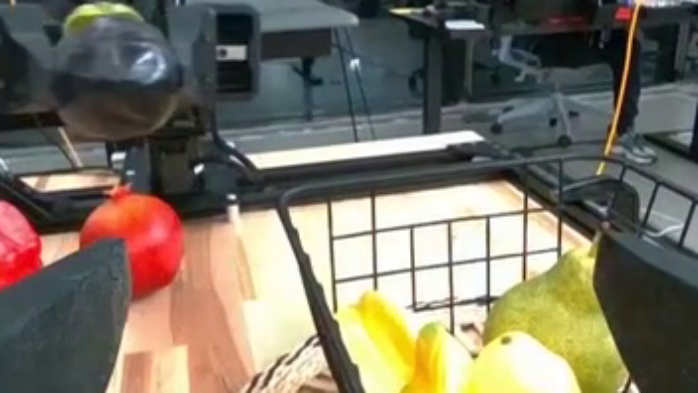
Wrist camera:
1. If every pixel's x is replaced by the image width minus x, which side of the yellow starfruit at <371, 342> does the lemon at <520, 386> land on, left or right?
left
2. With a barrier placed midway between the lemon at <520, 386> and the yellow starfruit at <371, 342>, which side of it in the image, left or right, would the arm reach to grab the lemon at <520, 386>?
right
